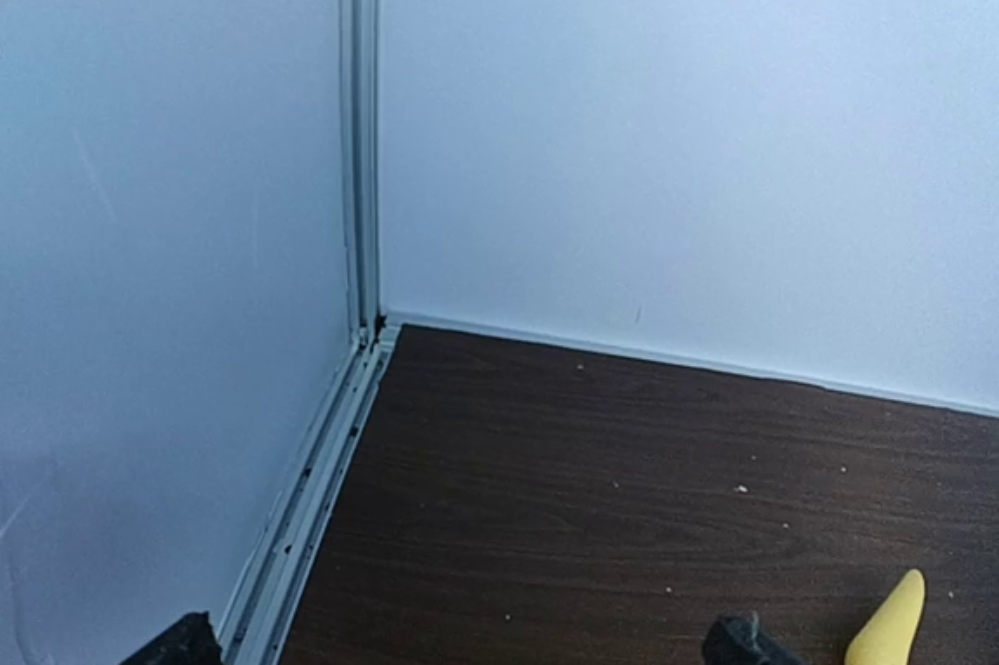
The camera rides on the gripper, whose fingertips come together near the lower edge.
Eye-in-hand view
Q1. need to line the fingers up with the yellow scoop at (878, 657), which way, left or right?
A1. Right.

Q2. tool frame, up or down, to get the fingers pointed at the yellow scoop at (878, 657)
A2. Down.

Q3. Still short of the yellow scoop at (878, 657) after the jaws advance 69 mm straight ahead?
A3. Yes.

